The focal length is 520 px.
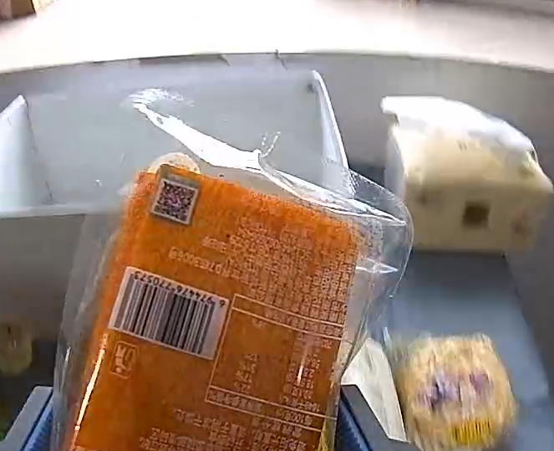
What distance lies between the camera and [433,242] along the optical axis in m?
0.436

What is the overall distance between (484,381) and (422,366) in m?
0.043

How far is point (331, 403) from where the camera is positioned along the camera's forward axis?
4.18 inches

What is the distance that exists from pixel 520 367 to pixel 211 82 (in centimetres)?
35.2

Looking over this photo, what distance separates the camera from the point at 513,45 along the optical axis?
54.3 cm

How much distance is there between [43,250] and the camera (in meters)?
0.304

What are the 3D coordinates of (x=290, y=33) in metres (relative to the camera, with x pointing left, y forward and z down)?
(-0.020, 0.548, -0.214)

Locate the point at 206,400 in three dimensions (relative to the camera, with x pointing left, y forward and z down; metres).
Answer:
(0.013, 0.097, 0.035)

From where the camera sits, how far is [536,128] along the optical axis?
0.517 metres

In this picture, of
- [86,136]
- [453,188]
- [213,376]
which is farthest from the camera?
[86,136]

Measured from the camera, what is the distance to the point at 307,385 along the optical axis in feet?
0.343

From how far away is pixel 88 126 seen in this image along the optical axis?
0.473 metres

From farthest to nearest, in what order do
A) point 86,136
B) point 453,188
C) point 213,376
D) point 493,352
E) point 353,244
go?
point 86,136 > point 453,188 > point 493,352 > point 353,244 > point 213,376

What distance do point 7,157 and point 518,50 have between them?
22.05 inches

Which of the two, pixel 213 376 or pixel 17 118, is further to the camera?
pixel 17 118

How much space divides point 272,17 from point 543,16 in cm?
45.6

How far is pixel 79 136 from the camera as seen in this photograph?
47.7 cm

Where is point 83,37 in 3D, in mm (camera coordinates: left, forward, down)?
(237, 593, -245)

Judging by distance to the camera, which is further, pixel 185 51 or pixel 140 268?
pixel 185 51

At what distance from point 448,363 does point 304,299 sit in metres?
0.244

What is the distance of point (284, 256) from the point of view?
112 mm

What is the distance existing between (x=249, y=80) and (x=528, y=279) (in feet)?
1.494

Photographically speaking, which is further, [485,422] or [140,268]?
[485,422]
